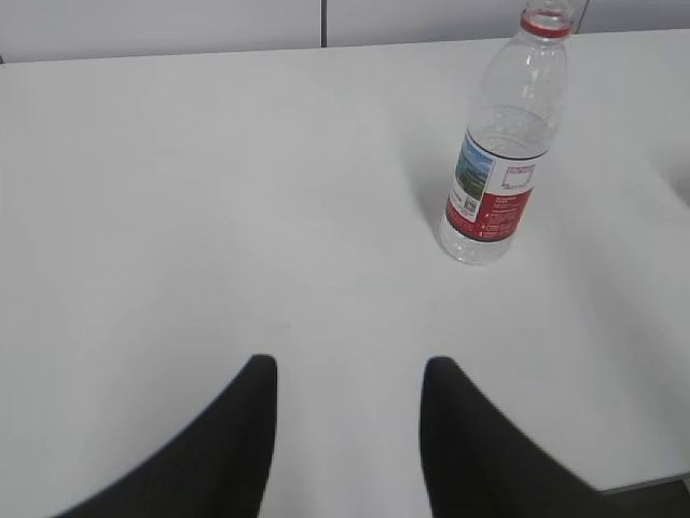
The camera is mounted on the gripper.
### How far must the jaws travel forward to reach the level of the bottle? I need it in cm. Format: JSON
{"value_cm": 26.1}

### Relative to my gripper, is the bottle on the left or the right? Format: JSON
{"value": "right"}

